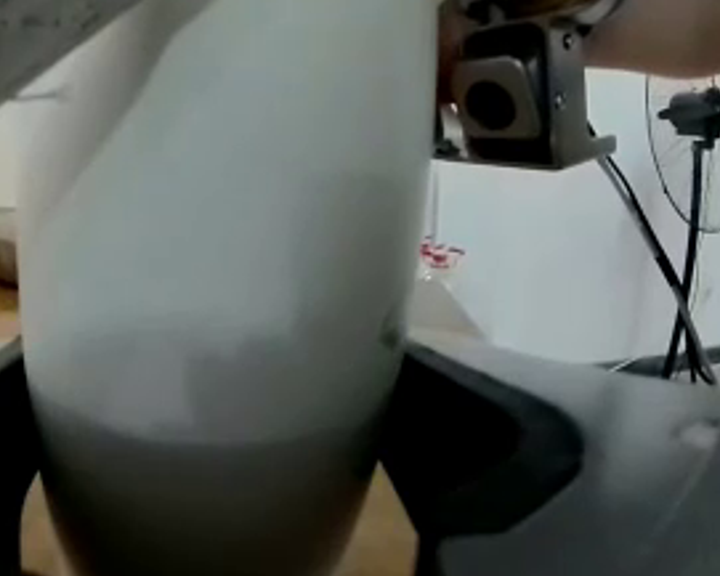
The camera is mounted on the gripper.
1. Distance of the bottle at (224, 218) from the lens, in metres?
Looks like 0.06m.
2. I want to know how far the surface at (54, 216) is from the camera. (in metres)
0.06m, roughly.
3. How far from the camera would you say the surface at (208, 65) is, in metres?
Somewhere near 0.05m.
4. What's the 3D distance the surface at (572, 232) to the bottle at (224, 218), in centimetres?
Roughly 174cm.
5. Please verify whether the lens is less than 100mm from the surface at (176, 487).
yes
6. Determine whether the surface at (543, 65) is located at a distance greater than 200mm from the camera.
no
